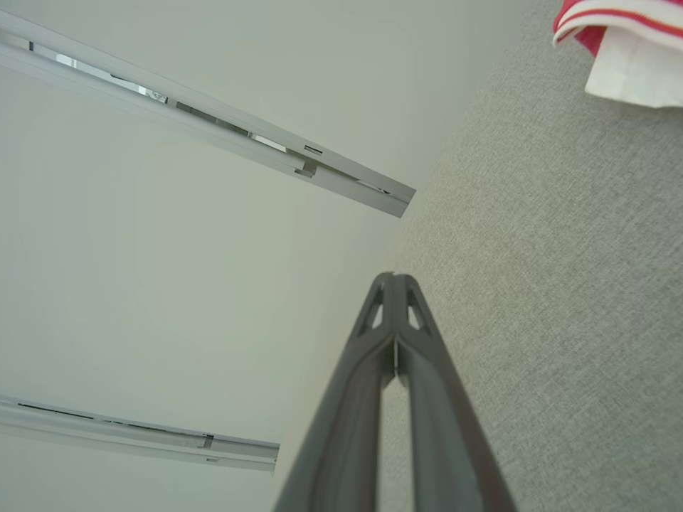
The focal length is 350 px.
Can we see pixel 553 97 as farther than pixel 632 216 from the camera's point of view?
Yes

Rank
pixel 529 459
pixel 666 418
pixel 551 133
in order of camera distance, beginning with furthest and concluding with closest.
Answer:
pixel 551 133 → pixel 529 459 → pixel 666 418

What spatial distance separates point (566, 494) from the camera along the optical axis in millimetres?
138

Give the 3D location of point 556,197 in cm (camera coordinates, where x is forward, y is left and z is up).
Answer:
(18.9, -12.4, 3.4)

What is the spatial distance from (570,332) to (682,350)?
4.7 cm

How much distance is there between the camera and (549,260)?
18.1 centimetres

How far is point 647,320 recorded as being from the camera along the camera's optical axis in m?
0.13

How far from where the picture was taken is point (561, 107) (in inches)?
8.17

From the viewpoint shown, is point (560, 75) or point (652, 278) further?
point (560, 75)

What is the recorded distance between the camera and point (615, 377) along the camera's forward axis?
0.433 feet

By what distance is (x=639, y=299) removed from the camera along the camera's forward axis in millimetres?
131

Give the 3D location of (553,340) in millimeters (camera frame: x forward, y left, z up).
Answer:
(165, -106, -42)

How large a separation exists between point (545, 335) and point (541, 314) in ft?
0.04

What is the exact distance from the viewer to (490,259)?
23.0cm

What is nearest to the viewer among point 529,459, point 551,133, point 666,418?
point 666,418

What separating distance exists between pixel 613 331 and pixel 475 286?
0.10 m

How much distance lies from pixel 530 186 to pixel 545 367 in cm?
11.4

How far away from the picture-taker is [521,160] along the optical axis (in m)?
0.23

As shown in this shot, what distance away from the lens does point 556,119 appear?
8.24 inches

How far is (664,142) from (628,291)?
0.07 metres

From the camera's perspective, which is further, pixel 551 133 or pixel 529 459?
pixel 551 133

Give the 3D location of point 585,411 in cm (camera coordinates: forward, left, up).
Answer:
(14.0, -10.5, -6.8)

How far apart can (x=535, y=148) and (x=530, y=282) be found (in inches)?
3.71
